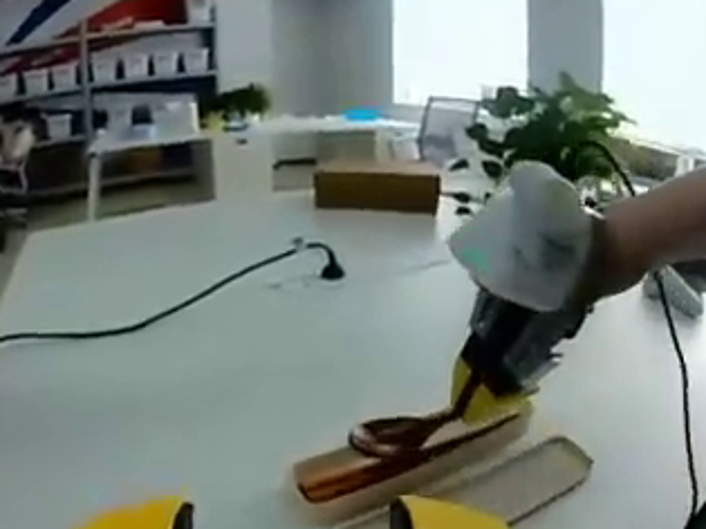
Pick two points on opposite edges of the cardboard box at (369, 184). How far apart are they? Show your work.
Actual span ≈ 30.1 cm
Edges: (314, 181), (439, 189)
Span in pixels = √((439 − 314)² + (189 − 181)²) = 125 px
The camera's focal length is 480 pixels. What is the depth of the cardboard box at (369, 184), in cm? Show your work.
Distance from the camera = focal length × actual span ÷ span in pixels = 480 × 30.1 ÷ 125 = 115.6 cm
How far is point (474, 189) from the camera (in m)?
1.070
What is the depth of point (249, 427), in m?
0.432
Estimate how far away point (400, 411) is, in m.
0.449
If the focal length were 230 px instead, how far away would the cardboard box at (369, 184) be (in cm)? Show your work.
Distance from the camera = focal length × actual span ÷ span in pixels = 230 × 30.1 ÷ 125 = 55.4 cm
